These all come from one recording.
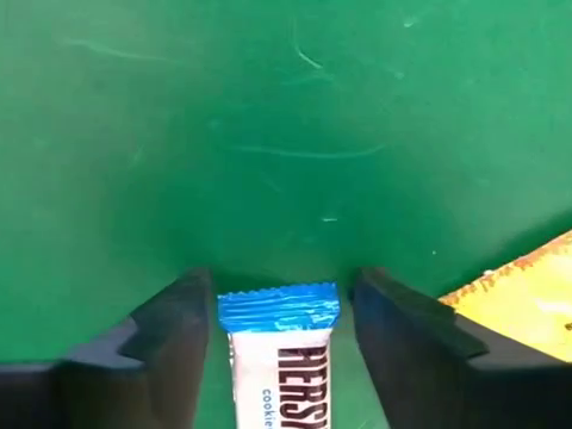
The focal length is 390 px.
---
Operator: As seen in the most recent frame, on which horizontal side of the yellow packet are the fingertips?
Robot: left
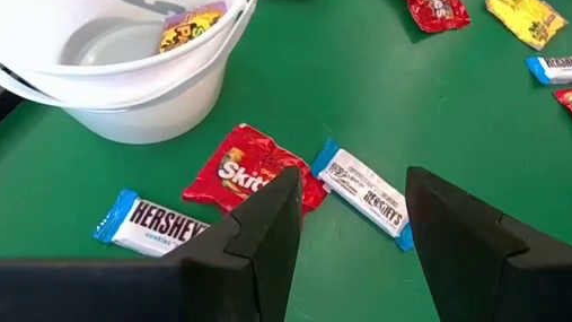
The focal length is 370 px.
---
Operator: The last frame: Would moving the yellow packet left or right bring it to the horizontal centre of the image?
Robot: left
